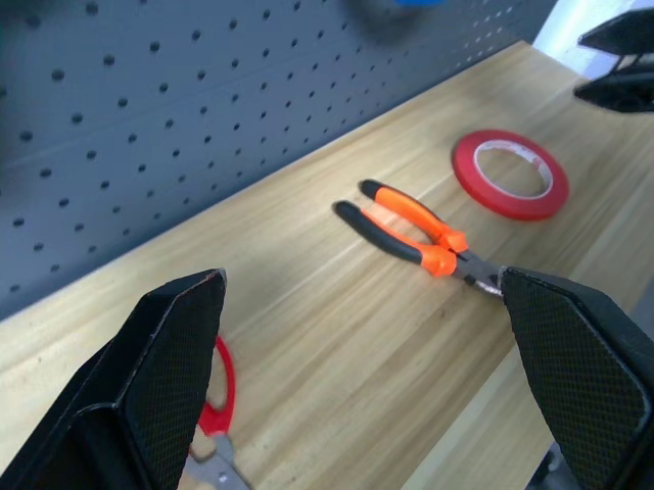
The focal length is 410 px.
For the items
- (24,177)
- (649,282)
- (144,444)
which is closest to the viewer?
(144,444)

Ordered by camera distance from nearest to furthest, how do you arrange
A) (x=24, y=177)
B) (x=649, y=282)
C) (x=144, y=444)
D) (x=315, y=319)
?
(x=144, y=444) → (x=24, y=177) → (x=315, y=319) → (x=649, y=282)

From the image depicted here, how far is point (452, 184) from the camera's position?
38.5 cm

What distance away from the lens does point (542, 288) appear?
8.5 cm

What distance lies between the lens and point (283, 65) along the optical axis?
0.309 metres

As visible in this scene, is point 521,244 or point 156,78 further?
point 521,244

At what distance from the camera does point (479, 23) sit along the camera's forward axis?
1.575ft

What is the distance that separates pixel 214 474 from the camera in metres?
0.229

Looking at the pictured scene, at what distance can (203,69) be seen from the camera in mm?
259

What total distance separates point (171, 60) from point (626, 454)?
26.7 cm

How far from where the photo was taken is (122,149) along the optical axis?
261mm

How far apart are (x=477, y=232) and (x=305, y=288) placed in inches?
6.51

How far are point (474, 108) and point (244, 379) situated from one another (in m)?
0.383

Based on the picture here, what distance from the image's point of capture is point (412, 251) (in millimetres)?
312

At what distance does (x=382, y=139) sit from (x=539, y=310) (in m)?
0.343

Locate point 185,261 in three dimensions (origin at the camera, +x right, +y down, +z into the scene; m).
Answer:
(-0.104, 0.011, 0.302)

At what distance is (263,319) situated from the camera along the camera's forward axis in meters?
0.286

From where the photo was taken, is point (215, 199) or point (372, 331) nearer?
point (372, 331)

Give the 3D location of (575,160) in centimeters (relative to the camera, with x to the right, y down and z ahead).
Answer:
(27.1, -9.4, 43.0)

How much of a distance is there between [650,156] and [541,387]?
51.1cm

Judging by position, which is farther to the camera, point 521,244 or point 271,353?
point 521,244

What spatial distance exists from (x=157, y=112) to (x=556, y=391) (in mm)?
263

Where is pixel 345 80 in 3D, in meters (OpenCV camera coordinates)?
(0.020, -0.159, 0.379)
